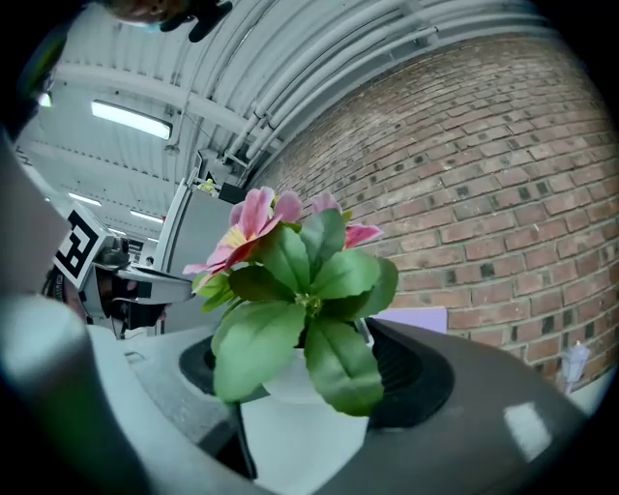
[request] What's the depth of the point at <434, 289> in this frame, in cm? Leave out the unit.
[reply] 32.6
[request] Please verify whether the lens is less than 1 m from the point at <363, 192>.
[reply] Yes
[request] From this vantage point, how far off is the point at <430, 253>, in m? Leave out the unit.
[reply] 0.355
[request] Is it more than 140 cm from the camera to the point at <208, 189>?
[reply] No
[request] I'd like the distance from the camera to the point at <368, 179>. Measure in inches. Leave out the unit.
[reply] 22.4
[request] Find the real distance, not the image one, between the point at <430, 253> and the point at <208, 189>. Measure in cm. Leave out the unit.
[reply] 102.7
